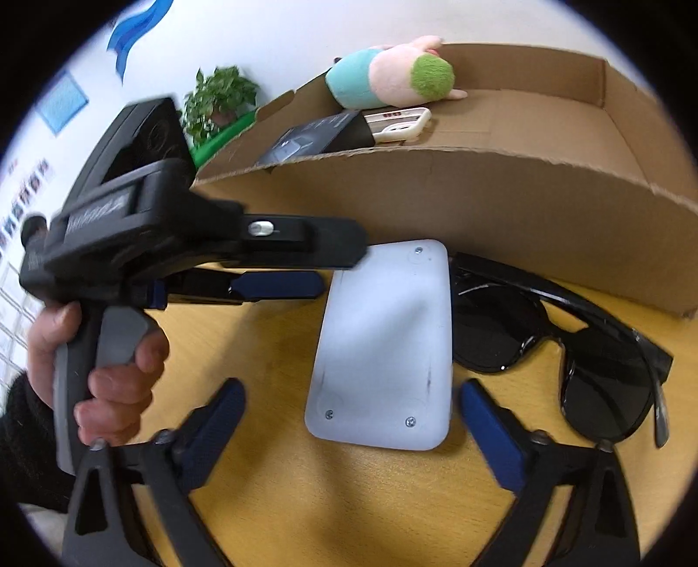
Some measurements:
<question>Relative to the camera, is the potted plant at (217, 100) nearer than the cardboard box at (480, 192)? (Y/N)</question>
<answer>N</answer>
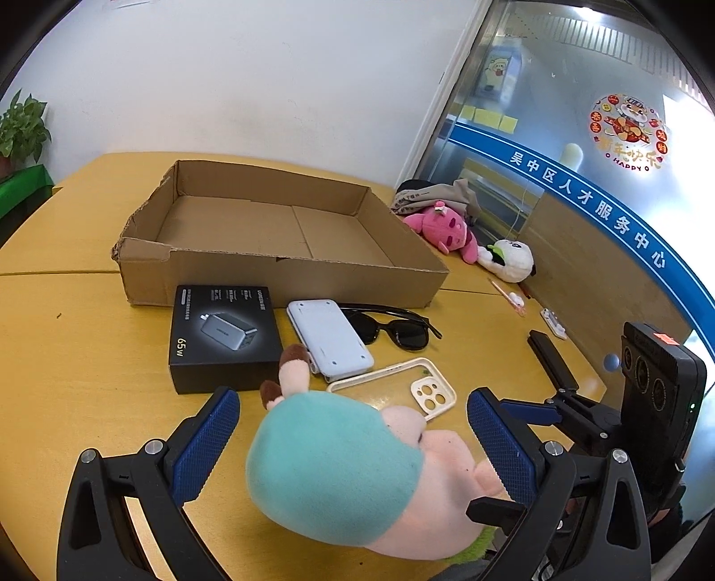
<question>Relative to the camera, is the shallow open cardboard box at (277, 276) nearer than the point at (199, 401)? (Y/N)</question>
<answer>N</answer>
